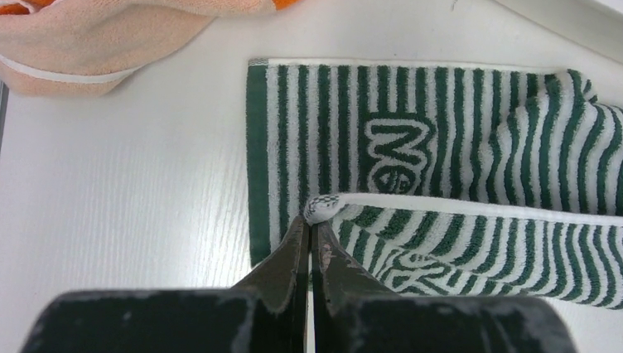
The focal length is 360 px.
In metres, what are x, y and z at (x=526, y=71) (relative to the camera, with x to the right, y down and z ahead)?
(0.178, -0.087, 0.293)

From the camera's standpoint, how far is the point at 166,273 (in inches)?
11.27

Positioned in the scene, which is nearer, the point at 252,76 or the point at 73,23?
the point at 73,23

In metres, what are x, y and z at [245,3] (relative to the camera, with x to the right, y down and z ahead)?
(-0.045, -0.117, 0.243)

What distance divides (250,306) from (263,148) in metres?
0.253

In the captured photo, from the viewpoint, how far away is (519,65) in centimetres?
29.4

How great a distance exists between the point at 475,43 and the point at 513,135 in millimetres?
82

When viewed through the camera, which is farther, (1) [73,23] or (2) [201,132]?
(2) [201,132]

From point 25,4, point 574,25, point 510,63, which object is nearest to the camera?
point 25,4

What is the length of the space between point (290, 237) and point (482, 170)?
0.221 meters

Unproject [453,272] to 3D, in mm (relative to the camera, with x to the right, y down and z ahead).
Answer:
(100, 67, 248)

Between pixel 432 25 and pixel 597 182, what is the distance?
0.184m

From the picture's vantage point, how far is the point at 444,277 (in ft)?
0.825

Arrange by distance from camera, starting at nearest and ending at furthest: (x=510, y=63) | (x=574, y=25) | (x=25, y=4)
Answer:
(x=25, y=4)
(x=574, y=25)
(x=510, y=63)

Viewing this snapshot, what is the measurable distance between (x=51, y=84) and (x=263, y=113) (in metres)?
0.147

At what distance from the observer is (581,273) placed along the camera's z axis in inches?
10.44

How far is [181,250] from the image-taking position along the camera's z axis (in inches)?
11.28

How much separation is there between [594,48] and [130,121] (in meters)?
0.376

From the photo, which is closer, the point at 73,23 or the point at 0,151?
the point at 73,23

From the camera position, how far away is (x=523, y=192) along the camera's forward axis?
0.283 meters

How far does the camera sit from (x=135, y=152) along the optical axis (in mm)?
283

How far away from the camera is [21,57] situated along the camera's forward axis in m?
0.233

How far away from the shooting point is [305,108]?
279 millimetres
